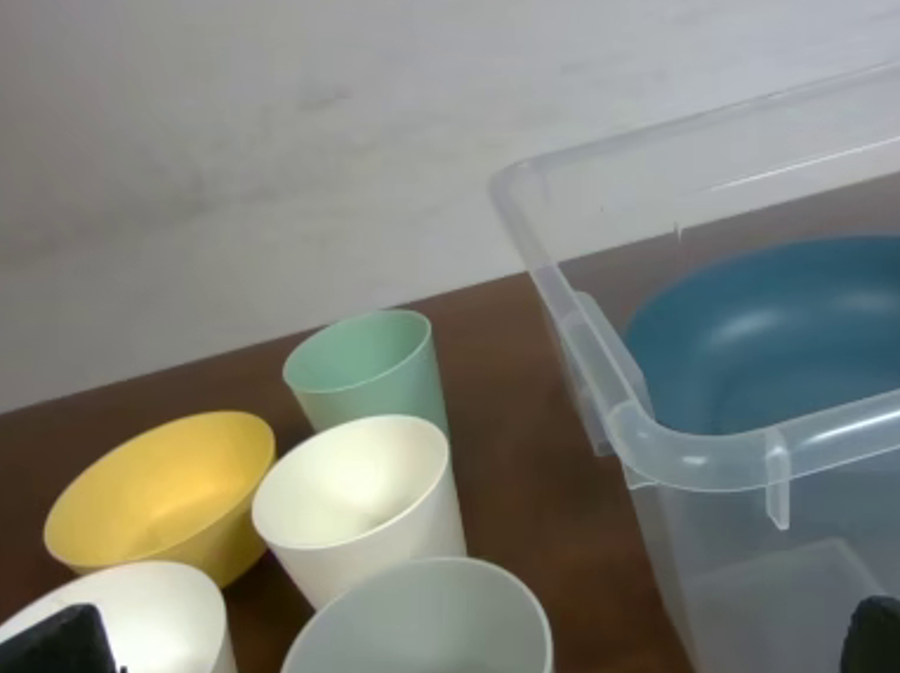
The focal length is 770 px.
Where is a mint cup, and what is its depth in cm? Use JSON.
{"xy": [356, 358], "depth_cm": 40.1}
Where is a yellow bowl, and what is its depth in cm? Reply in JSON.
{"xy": [151, 504], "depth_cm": 43.0}
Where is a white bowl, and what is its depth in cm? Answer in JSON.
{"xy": [159, 598], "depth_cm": 32.7}
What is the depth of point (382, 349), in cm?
39.8
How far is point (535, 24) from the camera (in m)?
0.540
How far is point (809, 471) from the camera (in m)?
0.172
